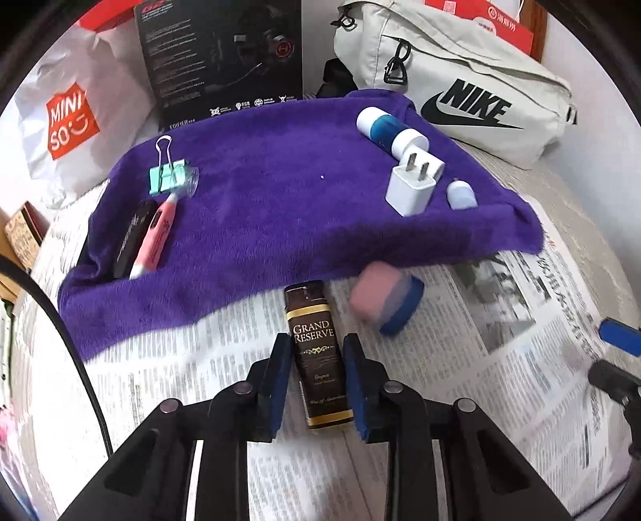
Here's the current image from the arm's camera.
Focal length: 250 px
**Question:** Hey, which is nearer the camera, the spot at column 515, row 294 or the spot at column 220, row 387?
**Answer:** the spot at column 220, row 387

**Question:** Find which of the spot at column 149, row 202 and the spot at column 349, row 484 lies farther from the camera.
**Answer:** the spot at column 149, row 202

**Question:** For this image, determine the depth of the spot at column 316, row 327. Roughly is fine.
**Answer:** approx. 123 mm

**Question:** Distance of the spot at column 521, row 261 from the lens? Roughly is fine.
**Answer:** approx. 154 mm

**Question:** How much is the distance from the spot at column 149, row 202 to the spot at column 220, row 387? Roughly is fine.
**Answer:** approx. 167 mm

